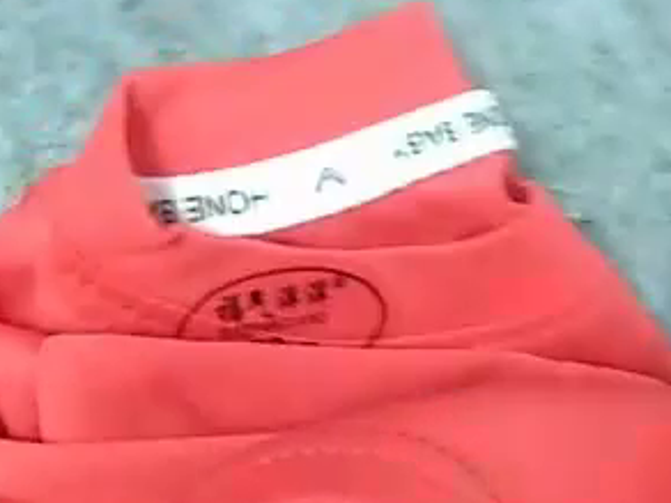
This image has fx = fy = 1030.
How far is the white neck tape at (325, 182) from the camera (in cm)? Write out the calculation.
Actual size ≈ 5.5 cm
Edges: (159, 218), (507, 123)
Size in the image = √((507 − 159)² + (218 − 123)²) = 361 px
Depth = focal length × actual size / size in the image = 1030 × 5.5 / 361 = 15.7 cm
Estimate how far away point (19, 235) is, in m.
0.146
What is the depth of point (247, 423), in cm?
14.9
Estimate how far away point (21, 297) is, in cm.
15.0
